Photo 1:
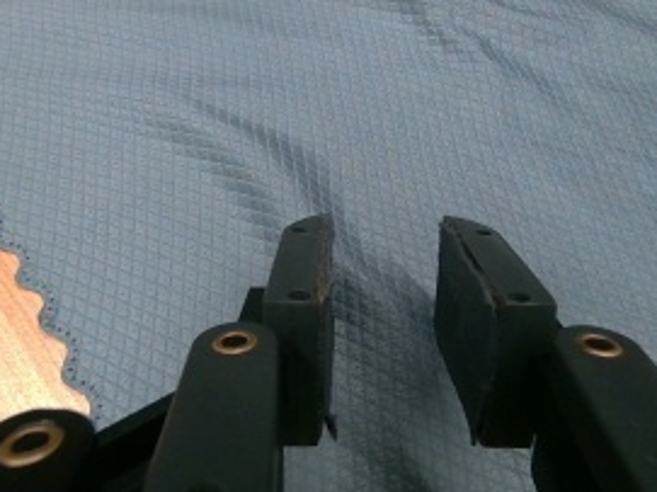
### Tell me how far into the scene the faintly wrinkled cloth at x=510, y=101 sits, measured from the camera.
I'd estimate 5.6 in.

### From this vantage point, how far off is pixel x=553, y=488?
The depth is 2.5 in.

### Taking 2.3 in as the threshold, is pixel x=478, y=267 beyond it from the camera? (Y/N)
Y

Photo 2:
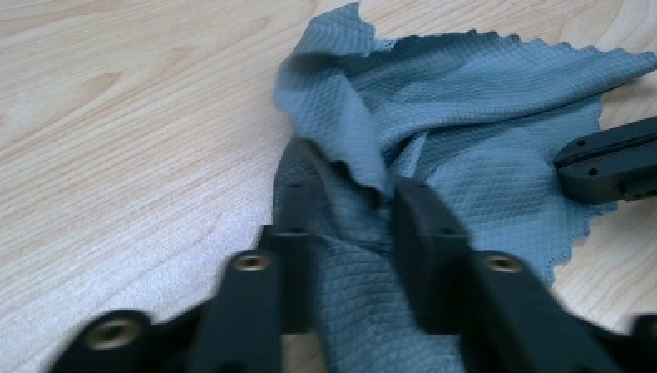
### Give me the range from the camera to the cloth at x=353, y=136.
It's roughly 4.4 in from the lens.

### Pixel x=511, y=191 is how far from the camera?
Roughly 5.3 in.

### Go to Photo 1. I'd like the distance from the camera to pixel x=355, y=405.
Approximately 4.0 in.

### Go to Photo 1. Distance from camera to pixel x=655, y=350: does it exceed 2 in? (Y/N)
Y

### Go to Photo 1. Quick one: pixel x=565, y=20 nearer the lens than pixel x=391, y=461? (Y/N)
N

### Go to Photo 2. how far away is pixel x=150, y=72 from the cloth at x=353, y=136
About 4.6 in, straight-line.

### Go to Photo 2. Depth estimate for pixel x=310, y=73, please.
I'd estimate 5.4 in.

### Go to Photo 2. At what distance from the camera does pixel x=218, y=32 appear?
Depth: 7.5 in.

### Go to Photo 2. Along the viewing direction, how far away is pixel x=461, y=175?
Maybe 5.2 in.

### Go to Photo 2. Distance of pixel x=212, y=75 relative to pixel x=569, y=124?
It comes to 7.0 in.

